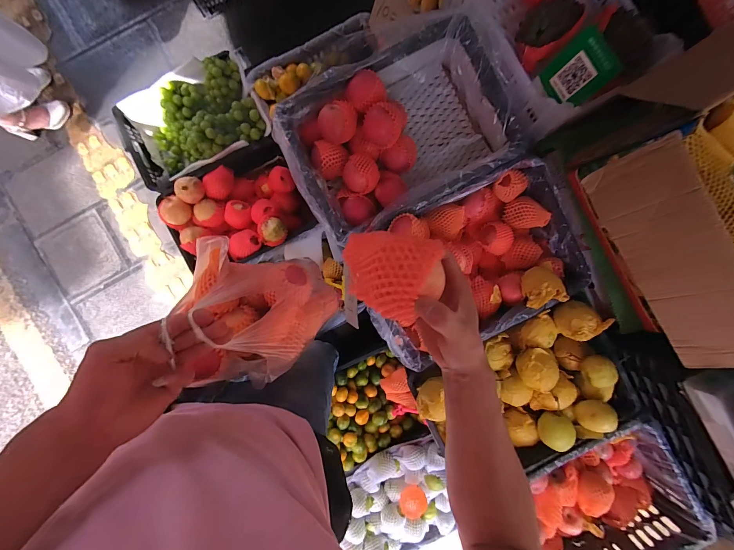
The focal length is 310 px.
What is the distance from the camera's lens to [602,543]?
2.724 ft

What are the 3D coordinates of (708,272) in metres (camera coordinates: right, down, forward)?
(0.651, -0.004, 0.589)

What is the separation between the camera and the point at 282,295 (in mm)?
471

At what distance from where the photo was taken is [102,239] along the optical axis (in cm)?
130.0

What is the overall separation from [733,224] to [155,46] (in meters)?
1.97

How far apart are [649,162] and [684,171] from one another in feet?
0.16

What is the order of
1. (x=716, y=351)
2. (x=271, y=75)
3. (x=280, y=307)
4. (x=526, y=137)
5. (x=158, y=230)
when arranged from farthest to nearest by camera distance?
(x=158, y=230) > (x=271, y=75) > (x=526, y=137) > (x=716, y=351) > (x=280, y=307)

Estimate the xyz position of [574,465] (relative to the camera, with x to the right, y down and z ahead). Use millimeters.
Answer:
(579, 532, 862)

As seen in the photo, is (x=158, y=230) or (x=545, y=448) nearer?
(x=545, y=448)

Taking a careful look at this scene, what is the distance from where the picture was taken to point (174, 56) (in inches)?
52.66

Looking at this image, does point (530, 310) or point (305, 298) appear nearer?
point (305, 298)

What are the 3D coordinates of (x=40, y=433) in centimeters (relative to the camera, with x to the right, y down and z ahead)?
(-24.6, 11.9, 23.3)

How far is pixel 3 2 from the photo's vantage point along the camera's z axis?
4.162 ft

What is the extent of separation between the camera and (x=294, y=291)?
0.49 m

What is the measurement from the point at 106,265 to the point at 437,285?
61.29 inches

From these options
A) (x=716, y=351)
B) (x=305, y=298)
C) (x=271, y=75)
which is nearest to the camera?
(x=305, y=298)

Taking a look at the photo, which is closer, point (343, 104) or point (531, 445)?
point (343, 104)

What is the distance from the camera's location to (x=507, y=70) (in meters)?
0.74

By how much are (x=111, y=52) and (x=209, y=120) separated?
0.79 meters

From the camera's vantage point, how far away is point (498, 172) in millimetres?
736

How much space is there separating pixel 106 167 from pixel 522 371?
1.71 metres

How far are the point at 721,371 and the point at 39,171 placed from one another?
225.0cm

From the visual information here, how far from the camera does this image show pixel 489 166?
2.368 feet
